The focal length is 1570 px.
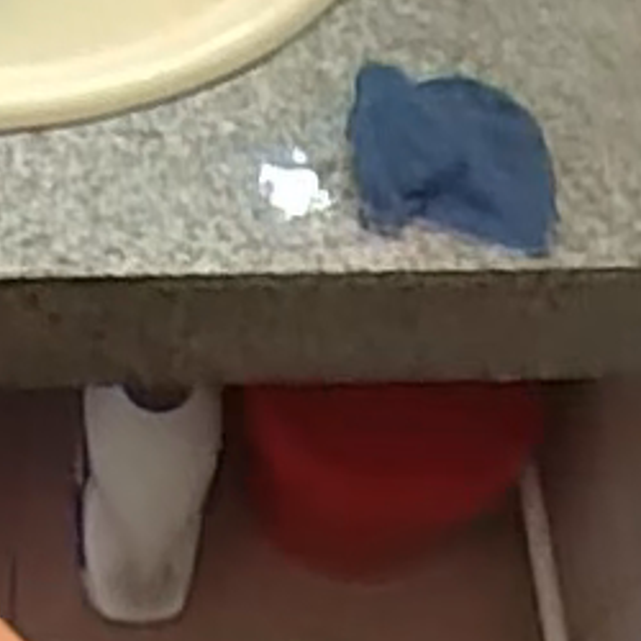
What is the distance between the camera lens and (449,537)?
153.4 centimetres

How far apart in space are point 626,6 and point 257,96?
246mm

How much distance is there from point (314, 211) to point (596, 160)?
0.171m

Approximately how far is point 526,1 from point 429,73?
9.1cm

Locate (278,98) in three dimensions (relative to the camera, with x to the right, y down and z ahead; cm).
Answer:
(-2.4, -12.7, 89.9)

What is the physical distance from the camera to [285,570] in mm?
1583

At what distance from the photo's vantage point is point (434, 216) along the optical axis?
0.864m

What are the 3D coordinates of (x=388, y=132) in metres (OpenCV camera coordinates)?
(0.037, -0.104, 0.872)

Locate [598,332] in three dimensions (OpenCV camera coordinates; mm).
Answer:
(165, 7, 963)

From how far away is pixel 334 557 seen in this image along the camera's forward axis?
1.566 metres

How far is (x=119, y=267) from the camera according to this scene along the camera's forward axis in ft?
2.720

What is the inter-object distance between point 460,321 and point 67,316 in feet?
0.750

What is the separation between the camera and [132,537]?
58.32 inches

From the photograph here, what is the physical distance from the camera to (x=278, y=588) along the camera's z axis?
5.228 feet

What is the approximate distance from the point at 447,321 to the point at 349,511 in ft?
2.064

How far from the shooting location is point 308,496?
151.7cm

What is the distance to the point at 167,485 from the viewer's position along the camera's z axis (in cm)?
147.0

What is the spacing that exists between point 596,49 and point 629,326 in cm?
16.6
